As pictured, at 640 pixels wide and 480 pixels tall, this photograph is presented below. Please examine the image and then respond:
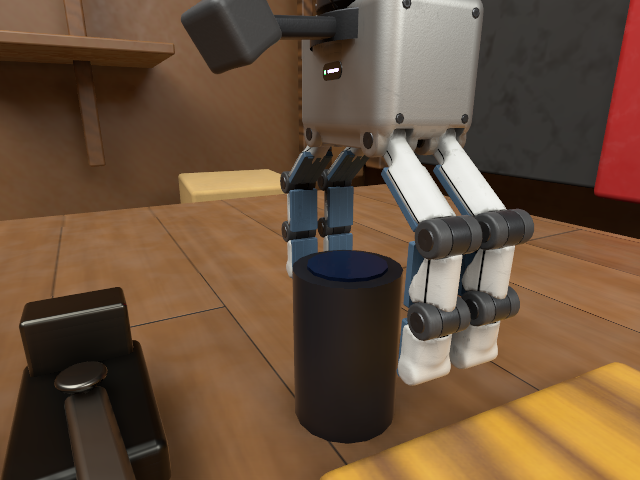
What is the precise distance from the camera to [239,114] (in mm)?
1744

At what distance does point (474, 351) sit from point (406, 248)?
373mm

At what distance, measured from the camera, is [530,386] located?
10.71 inches

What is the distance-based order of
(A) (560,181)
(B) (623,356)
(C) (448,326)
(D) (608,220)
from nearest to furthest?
1. (C) (448,326)
2. (B) (623,356)
3. (A) (560,181)
4. (D) (608,220)

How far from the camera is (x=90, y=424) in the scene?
0.176 metres

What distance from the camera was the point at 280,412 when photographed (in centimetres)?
24.8

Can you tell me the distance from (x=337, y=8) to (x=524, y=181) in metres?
1.343

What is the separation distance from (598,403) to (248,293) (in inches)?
11.47

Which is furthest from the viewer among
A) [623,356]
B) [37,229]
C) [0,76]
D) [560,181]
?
[0,76]

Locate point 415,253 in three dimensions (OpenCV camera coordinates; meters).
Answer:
(0.037, 0.005, 0.163)

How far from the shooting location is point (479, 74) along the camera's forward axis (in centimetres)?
114.7

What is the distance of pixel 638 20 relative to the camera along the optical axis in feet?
2.532

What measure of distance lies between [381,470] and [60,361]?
172 millimetres

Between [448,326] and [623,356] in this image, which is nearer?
[448,326]

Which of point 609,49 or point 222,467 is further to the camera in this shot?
point 609,49

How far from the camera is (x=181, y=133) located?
165.2 centimetres

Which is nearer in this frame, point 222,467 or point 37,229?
point 222,467

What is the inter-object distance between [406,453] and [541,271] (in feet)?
1.157

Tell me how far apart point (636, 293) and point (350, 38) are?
40.7 cm

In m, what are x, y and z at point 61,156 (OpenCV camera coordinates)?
(-0.914, -0.295, 1.478)

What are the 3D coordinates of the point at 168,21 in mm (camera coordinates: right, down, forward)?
(-556, -801, 1533)

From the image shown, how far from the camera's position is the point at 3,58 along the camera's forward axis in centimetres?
126.2

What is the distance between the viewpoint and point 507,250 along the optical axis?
16.6 cm
